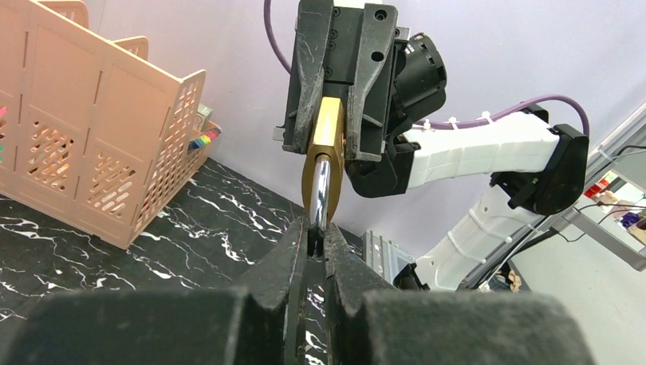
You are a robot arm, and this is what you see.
Q: Taking 20 cm as the threshold, is the orange lattice basket at pixel (68, 138) beyond it from the camera? (yes/no)
A: yes
Q: Give the depth of the point at (112, 62) relative to the camera.
A: 36.6 cm or so.
Q: Compare the depth of the steel shackle at pixel (321, 190) and the point at (464, 231); which is closer to the camera?
A: The steel shackle at pixel (321, 190), it seems.
